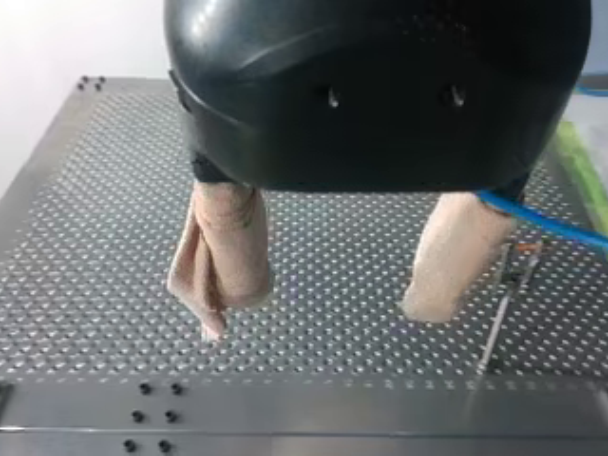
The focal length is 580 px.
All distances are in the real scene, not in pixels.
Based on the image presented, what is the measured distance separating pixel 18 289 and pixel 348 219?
1.325ft

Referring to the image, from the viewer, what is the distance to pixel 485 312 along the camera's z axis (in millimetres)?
635

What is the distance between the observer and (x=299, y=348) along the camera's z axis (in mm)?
594

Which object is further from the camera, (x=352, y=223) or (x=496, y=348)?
(x=352, y=223)

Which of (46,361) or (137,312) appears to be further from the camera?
(137,312)

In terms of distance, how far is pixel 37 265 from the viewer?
687 millimetres

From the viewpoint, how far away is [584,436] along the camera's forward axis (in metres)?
0.519

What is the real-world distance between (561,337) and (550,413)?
0.332 feet

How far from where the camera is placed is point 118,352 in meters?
0.590

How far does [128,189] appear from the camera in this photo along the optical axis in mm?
809

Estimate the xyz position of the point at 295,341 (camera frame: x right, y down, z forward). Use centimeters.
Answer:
(-0.9, 11.9, 60.2)

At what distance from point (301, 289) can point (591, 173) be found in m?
0.489

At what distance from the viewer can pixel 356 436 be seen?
1.700ft

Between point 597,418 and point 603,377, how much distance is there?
5.3 centimetres

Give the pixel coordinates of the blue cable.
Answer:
[607,244]

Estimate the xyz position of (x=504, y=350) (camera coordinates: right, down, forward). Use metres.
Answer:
(0.208, 0.127, 0.594)

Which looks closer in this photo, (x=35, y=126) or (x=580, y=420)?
(x=580, y=420)

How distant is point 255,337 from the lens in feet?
1.988
